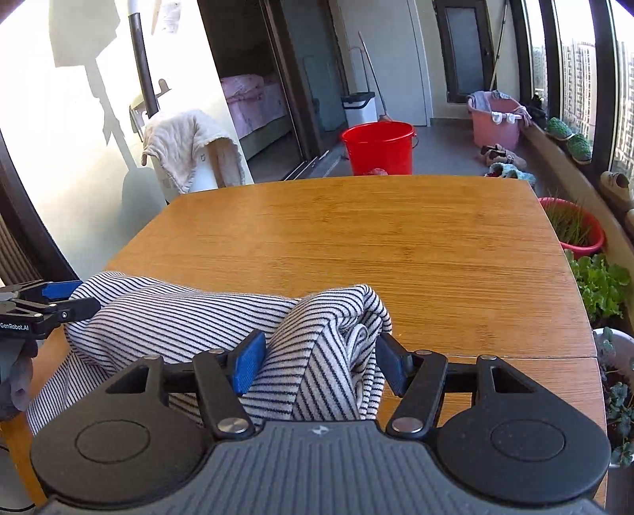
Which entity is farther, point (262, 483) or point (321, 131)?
point (321, 131)

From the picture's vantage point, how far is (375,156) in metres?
1.150

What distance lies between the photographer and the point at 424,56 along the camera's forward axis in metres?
1.771

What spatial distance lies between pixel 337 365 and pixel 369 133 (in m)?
1.388

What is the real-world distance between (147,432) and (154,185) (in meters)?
0.833

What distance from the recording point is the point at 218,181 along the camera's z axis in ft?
2.106

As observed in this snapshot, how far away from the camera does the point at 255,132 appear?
2040 mm

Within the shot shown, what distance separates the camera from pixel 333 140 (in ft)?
6.760

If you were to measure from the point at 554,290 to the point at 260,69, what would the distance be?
2260mm

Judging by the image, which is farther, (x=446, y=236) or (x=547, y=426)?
(x=446, y=236)

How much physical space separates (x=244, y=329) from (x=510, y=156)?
1.734m

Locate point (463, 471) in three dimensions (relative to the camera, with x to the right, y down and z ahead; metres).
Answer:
(0.026, 0.036, 0.039)

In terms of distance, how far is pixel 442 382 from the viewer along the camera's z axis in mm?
72

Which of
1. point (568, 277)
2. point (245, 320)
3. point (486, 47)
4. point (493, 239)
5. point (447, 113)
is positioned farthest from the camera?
point (447, 113)

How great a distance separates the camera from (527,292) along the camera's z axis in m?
0.189

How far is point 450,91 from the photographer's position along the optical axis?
191.5 cm

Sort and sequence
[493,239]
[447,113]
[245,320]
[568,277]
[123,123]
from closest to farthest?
[245,320] < [568,277] < [493,239] < [123,123] < [447,113]

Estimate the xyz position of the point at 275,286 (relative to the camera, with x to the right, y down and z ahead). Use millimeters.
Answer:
(-40, 16, 261)

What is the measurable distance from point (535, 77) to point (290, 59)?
5.825 ft

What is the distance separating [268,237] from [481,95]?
2.132 meters

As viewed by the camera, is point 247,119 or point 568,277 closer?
point 568,277

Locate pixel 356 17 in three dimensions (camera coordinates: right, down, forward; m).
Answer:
(0.281, -1.987, 1.690)

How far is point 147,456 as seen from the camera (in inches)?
1.60
